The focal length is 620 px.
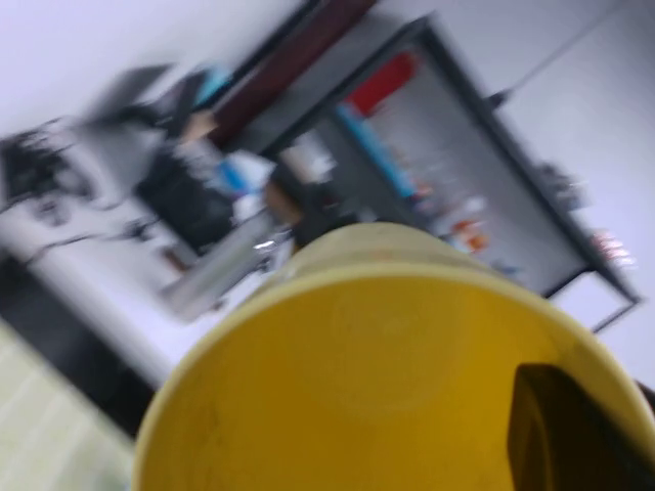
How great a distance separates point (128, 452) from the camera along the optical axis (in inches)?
32.99

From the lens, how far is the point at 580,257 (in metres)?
2.274

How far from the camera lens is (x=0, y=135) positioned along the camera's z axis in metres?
1.130

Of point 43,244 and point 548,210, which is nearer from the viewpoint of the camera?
point 43,244

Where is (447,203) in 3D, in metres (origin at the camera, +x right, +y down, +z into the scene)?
(0.436, -0.179, 2.303)

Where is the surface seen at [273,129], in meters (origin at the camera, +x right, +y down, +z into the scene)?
(-0.231, -0.505, 2.569)

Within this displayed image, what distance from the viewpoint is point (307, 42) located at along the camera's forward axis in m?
2.404

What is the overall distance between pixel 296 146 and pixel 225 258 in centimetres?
137.3

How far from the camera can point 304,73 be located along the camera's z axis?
2.527 m

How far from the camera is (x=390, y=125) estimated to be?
2301mm

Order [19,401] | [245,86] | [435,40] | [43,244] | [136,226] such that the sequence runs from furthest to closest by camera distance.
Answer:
1. [245,86]
2. [435,40]
3. [136,226]
4. [43,244]
5. [19,401]

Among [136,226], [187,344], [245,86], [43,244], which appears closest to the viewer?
[43,244]

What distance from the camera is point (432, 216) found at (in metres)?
2.315

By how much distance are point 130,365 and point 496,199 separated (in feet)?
5.245

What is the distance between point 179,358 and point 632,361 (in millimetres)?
1893

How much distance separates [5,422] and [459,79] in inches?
71.77

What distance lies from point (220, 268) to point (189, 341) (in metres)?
0.170

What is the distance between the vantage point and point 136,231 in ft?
4.352

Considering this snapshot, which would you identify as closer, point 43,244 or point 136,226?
point 43,244

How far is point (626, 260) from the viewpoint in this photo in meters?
2.309

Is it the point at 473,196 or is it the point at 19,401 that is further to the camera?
the point at 473,196

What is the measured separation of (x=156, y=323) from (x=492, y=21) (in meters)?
1.718

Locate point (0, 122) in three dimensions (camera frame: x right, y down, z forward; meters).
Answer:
(-0.580, -0.228, 1.107)
